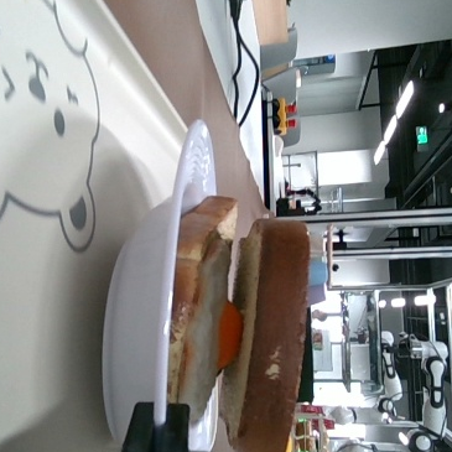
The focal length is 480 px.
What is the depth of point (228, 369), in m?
0.220
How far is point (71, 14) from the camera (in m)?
0.207
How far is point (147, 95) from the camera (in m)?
0.300
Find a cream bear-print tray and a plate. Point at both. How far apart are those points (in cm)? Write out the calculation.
Cream bear-print tray: at (36, 136), depth: about 17.8 cm
Plate: at (141, 285), depth: about 17.6 cm
Difference across the image: about 6.8 cm
Depth difference = 17.8 - 17.6 = 0.2 cm
Total distance = sqrt(difference across the image^2 + depth difference^2) = sqrt(6.8^2 + 0.2^2) = 6.8 cm
